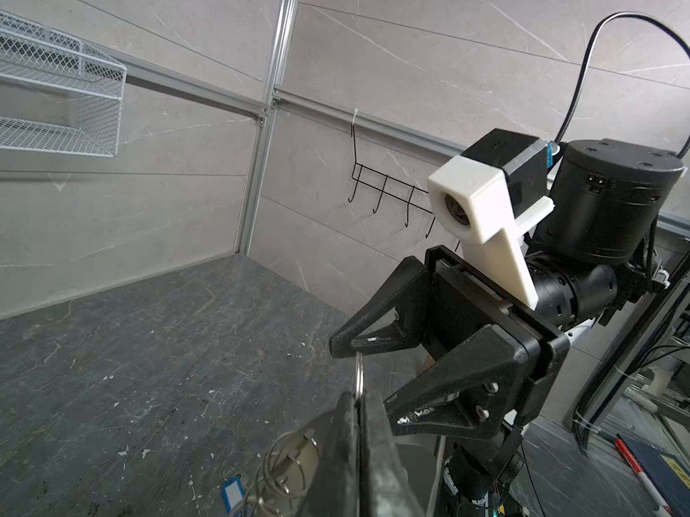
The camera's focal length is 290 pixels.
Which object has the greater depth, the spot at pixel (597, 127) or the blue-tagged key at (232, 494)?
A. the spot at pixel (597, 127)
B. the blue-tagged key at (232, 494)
A.
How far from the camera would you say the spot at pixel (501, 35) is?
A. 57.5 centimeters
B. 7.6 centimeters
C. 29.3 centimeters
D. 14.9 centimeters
A.
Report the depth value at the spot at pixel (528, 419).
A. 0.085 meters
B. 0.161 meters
B.
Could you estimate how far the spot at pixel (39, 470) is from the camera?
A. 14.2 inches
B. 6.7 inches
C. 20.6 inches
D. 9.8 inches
A.
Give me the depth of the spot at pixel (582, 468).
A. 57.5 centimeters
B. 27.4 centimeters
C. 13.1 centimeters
A.
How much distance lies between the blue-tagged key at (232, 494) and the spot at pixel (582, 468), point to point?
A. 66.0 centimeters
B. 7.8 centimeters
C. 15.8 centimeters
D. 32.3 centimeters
A.
